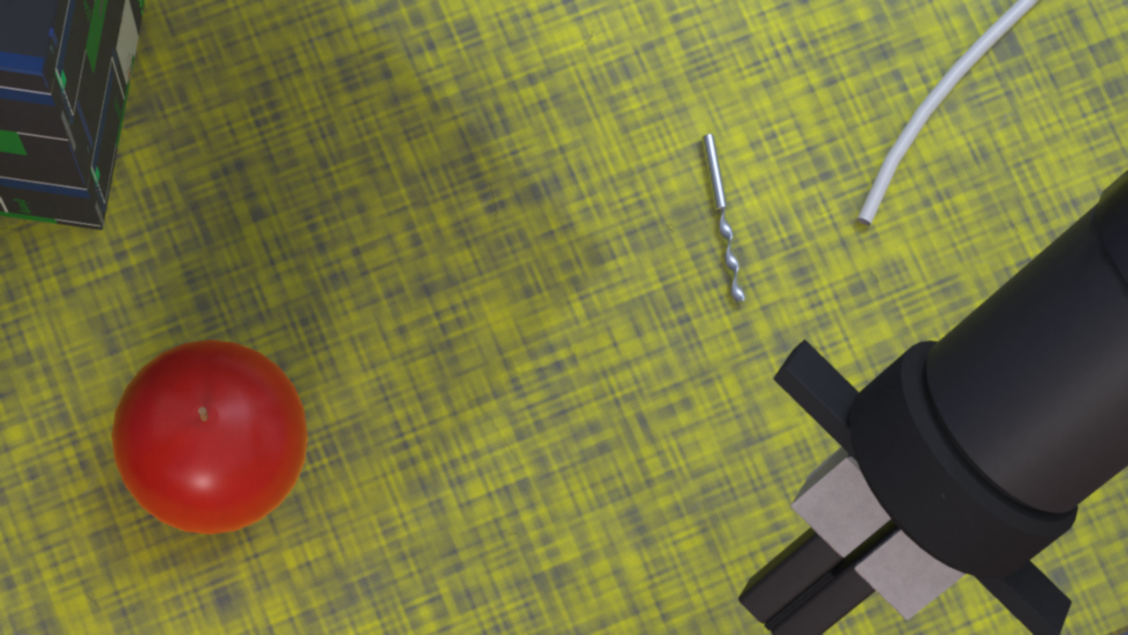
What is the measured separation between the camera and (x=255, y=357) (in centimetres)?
82.0

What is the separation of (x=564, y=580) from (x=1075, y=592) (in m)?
0.182

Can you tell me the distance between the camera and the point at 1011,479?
628mm

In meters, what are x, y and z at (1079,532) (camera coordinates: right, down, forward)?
(0.184, 0.077, 0.874)

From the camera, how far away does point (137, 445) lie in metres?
0.804

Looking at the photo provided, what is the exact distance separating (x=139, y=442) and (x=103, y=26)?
0.139 meters

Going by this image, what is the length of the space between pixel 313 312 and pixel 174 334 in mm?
50

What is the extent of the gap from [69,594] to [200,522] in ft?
0.211

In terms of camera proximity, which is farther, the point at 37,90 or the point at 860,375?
the point at 860,375

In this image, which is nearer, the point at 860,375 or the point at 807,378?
the point at 807,378

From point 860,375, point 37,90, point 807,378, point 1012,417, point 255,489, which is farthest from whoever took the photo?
point 860,375

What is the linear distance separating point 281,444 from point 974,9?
31.5cm

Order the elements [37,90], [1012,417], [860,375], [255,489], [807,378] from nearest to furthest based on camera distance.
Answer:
1. [1012,417]
2. [807,378]
3. [37,90]
4. [255,489]
5. [860,375]

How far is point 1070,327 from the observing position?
0.608m

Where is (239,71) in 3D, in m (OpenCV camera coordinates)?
(-0.119, -0.090, 0.894)

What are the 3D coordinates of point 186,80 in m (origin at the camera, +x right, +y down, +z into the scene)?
(-0.138, -0.086, 0.892)

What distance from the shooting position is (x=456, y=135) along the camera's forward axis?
2.933 ft

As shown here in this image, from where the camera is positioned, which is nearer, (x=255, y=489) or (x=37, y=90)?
(x=37, y=90)

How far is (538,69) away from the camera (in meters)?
0.903

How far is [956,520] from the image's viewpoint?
2.078ft

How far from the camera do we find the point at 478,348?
34.42 inches

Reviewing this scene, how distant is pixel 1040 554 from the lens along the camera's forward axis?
0.870 metres

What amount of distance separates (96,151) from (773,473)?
0.263m
